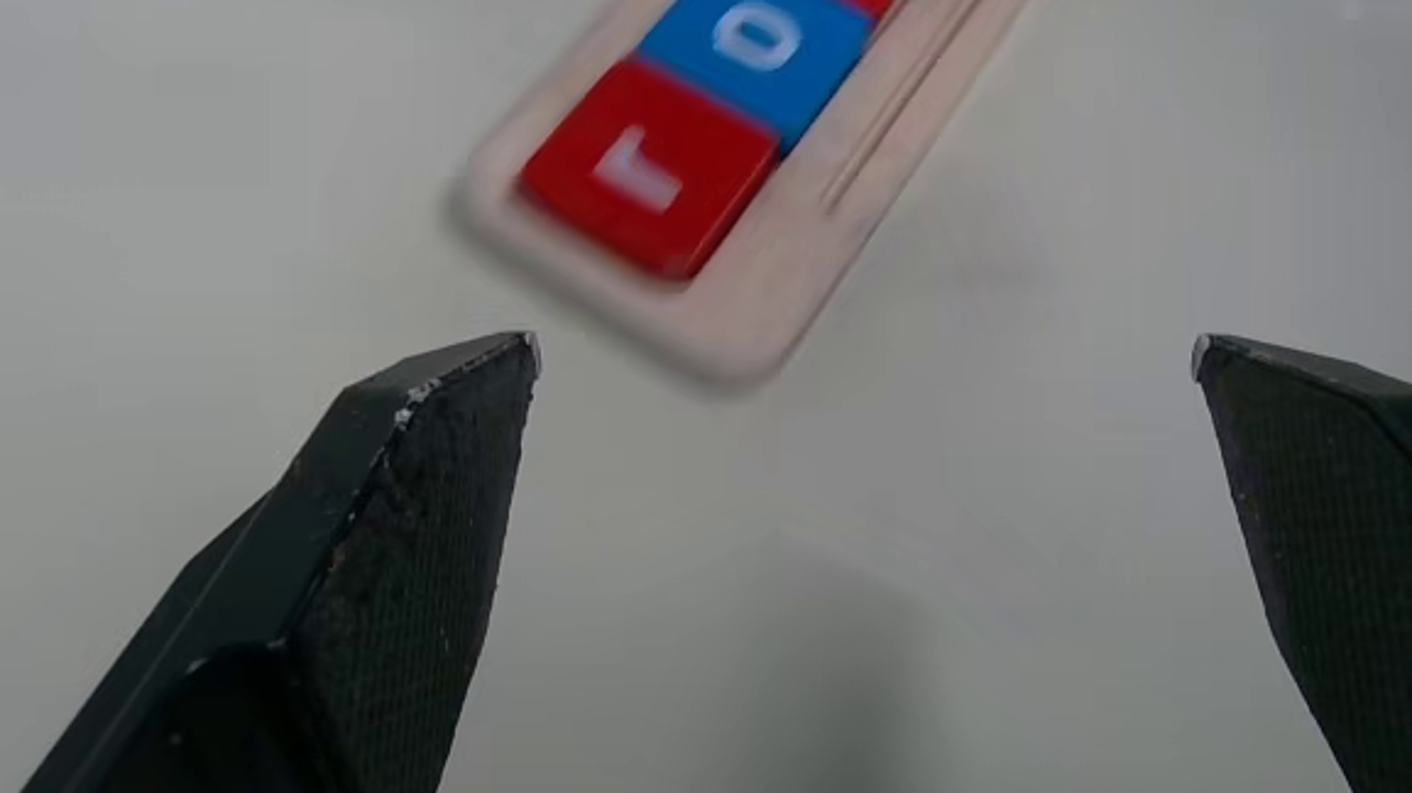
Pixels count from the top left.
In image terms, the vertical direction the blue block located at x=750, y=35 must move to reach the long pale wooden tray located at x=728, y=324 is down.
For the blue block located at x=750, y=35 versus the red block located at x=652, y=170 in the camera frame, the vertical direction is up.
